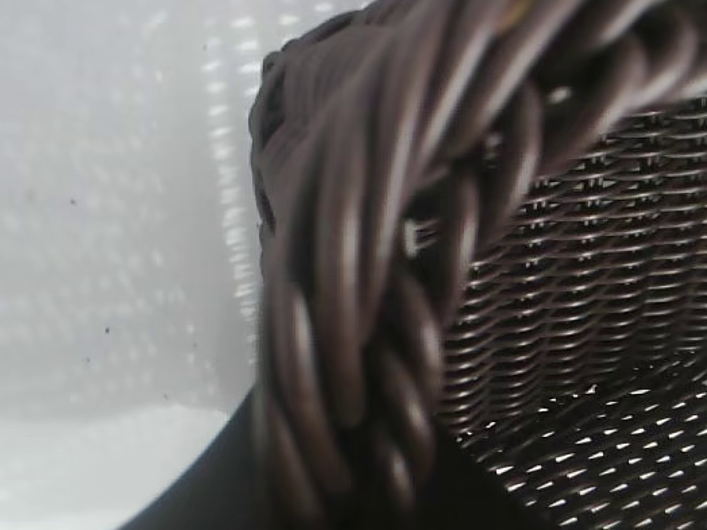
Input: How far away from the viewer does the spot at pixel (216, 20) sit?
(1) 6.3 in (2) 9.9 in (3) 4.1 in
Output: 1
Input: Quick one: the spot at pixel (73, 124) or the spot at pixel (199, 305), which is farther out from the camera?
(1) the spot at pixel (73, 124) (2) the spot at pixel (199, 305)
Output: 2
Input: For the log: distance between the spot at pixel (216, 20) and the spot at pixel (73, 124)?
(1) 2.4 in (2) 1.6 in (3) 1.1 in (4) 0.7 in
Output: 2
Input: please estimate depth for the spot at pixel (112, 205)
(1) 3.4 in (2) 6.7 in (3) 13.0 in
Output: 2
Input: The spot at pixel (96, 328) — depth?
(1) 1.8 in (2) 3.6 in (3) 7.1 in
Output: 3
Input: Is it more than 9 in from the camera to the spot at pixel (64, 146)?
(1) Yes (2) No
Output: 2
